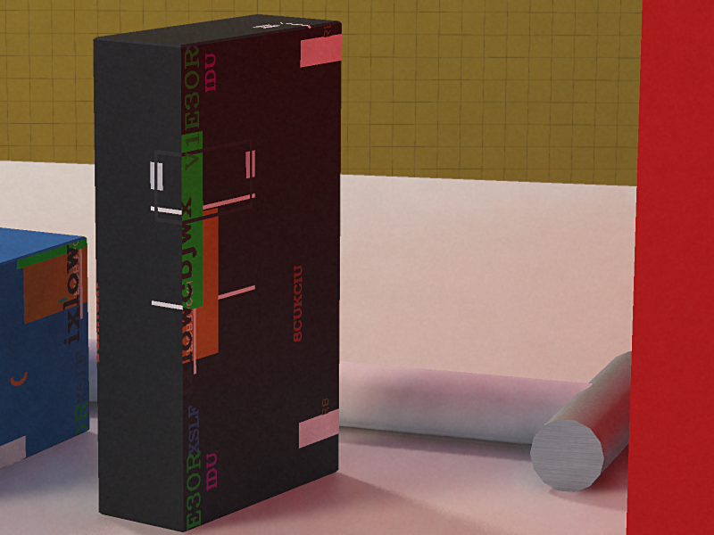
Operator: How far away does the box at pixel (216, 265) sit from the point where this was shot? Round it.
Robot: Approximately 0.88 m.
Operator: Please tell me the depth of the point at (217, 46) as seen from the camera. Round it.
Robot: Approximately 0.86 m.
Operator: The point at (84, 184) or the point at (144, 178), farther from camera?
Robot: The point at (84, 184).
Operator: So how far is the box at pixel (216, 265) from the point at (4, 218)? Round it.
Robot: Approximately 0.58 m.
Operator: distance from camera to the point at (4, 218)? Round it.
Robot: Approximately 1.44 m.
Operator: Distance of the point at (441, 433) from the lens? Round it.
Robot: Approximately 1.00 m.
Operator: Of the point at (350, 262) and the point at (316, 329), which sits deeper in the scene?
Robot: The point at (350, 262).
